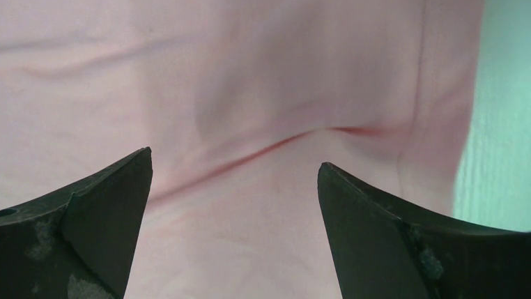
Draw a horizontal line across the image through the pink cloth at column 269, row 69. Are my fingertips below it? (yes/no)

yes

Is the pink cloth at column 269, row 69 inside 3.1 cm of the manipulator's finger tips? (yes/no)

no

